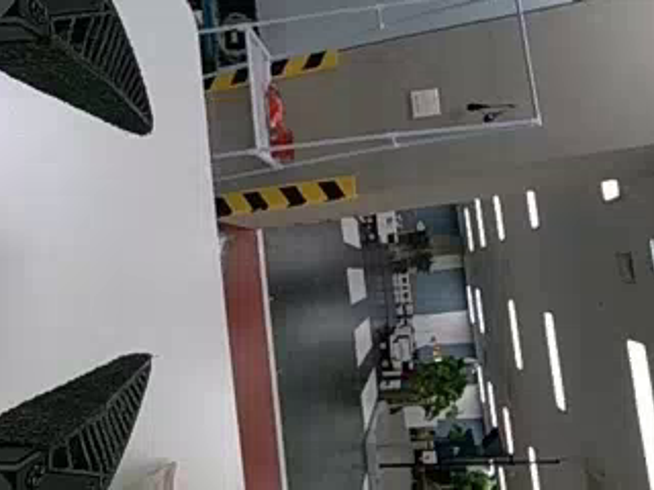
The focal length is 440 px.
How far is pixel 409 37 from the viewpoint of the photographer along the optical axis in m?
2.042

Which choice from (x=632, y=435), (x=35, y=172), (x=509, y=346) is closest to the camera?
(x=35, y=172)

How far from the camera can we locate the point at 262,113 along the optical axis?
1.855 meters

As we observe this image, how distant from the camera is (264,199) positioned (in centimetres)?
214.7

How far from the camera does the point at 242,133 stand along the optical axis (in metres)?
2.162

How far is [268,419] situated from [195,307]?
2.614 m

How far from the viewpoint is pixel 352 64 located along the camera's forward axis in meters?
2.086

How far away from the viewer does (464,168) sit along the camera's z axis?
1940 mm

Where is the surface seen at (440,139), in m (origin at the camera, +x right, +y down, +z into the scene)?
(0.481, -0.447, 1.872)

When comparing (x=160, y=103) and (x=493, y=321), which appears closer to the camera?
(x=160, y=103)

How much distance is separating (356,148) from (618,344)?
336.0 centimetres

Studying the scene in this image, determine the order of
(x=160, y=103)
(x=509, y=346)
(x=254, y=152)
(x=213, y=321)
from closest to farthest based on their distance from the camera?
(x=160, y=103)
(x=213, y=321)
(x=254, y=152)
(x=509, y=346)

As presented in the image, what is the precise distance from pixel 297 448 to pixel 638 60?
3.139m

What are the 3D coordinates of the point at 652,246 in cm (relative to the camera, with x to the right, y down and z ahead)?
(192.8, 0.6, 259.1)

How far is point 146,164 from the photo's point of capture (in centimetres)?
40.3

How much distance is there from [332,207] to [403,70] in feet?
2.456

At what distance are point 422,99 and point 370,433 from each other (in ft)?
18.654

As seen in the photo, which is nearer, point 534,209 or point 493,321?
point 534,209

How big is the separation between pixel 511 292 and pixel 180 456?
26.943 ft

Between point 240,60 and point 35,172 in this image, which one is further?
point 240,60

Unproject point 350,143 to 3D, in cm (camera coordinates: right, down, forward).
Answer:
(10.8, -46.3, 202.3)

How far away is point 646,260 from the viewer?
3.231 m

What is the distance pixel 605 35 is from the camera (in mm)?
1861
